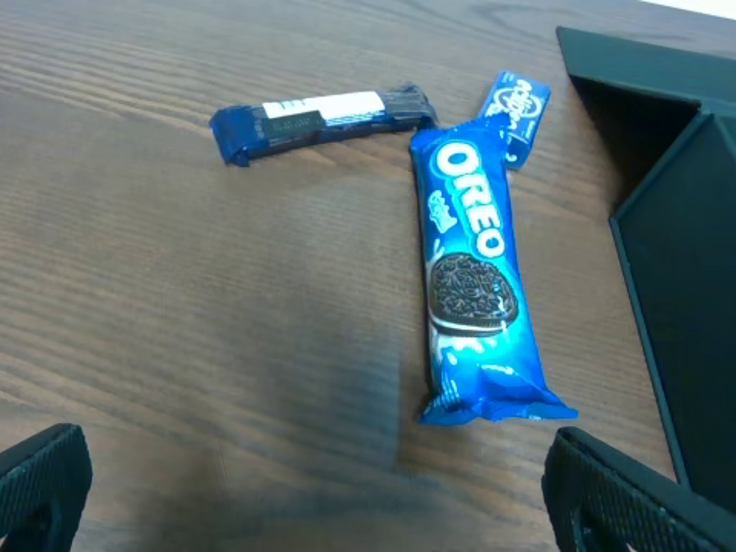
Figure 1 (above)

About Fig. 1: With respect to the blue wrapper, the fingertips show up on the left side of the frame.
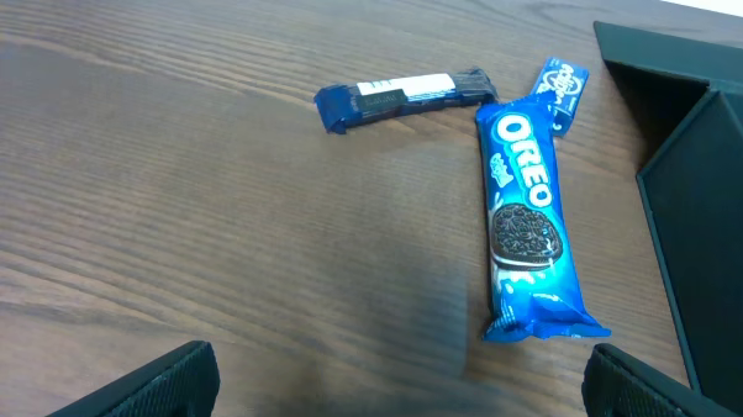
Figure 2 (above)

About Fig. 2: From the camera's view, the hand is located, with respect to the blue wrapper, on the left.
